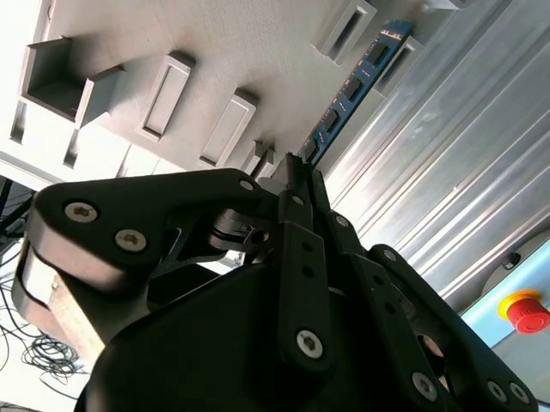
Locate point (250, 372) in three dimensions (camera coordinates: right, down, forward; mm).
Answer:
(-4, 32, 63)

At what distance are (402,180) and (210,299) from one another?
23.4 cm

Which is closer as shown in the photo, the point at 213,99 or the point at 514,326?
the point at 213,99

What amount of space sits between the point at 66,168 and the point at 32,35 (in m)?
0.096

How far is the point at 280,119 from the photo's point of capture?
0.790 feet

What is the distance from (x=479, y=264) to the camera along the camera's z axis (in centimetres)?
31.9

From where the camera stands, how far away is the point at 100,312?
0.228 feet

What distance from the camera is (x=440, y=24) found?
0.212m

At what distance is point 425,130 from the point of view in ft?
0.821

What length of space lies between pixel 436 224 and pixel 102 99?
10.90 inches

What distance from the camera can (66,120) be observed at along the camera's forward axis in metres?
0.203

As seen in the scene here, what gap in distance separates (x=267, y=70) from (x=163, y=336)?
0.196 m

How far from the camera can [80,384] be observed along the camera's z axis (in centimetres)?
165.8

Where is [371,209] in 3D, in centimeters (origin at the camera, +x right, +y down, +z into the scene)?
(8.2, 0.5, 28.6)

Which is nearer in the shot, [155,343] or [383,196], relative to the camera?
[155,343]

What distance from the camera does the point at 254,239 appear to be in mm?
116

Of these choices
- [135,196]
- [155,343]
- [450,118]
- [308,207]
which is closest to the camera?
[155,343]

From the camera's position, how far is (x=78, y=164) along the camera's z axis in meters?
0.268

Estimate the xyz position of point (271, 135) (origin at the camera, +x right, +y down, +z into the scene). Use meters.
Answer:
(-0.001, -0.049, 0.246)

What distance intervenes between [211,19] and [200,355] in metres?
0.204

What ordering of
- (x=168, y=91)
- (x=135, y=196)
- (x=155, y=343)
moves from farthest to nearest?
(x=168, y=91) > (x=135, y=196) > (x=155, y=343)

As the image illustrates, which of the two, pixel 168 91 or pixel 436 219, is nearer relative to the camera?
pixel 168 91

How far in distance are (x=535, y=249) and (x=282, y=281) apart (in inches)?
11.14
